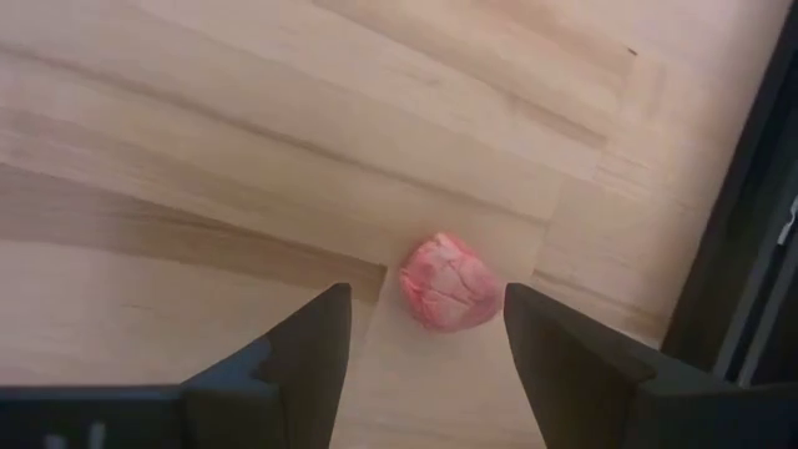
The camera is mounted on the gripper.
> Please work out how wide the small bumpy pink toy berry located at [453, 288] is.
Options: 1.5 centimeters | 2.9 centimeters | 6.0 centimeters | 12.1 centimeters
2.9 centimeters
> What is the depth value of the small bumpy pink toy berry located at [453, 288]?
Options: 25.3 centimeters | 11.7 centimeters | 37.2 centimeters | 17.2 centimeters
11.7 centimeters
